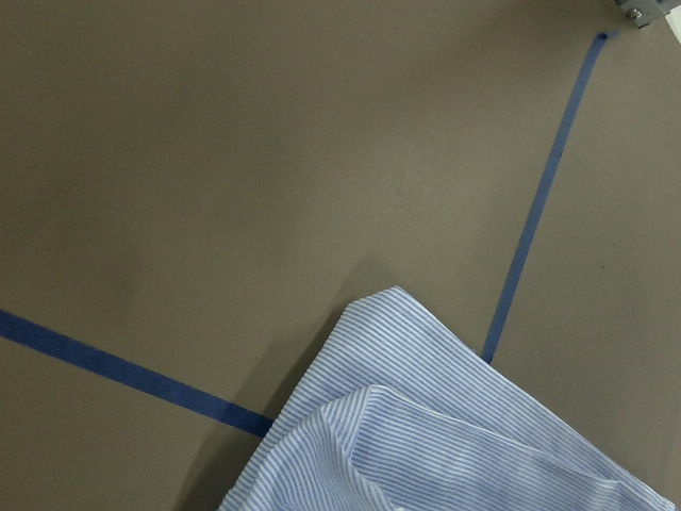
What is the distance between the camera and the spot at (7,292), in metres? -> Approx. 0.208 metres.
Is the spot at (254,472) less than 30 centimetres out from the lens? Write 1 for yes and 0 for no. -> 1
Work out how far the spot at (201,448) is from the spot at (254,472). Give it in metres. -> Approx. 0.028 metres.
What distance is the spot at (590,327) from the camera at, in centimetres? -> Approx. 34.3 centimetres.
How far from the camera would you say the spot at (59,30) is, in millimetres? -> Approx. 222 millimetres.
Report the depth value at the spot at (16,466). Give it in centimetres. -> Approx. 20.5 centimetres.
